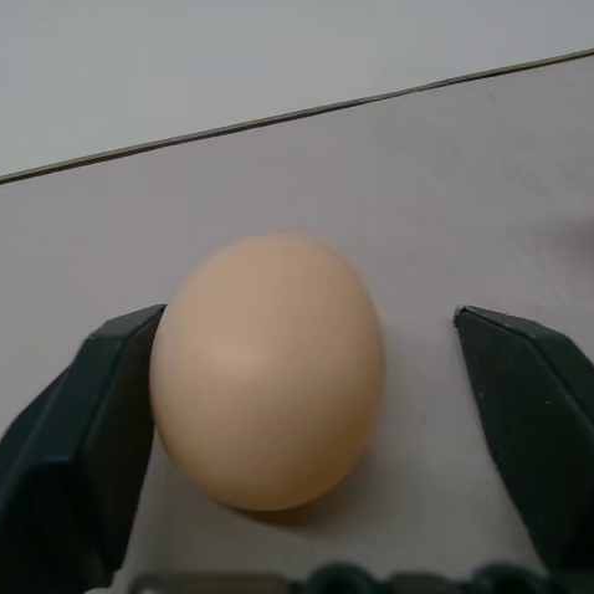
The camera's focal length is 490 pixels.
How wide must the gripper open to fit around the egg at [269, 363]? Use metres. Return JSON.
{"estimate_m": 0.034}
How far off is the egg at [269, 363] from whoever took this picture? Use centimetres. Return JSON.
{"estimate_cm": 6.4}
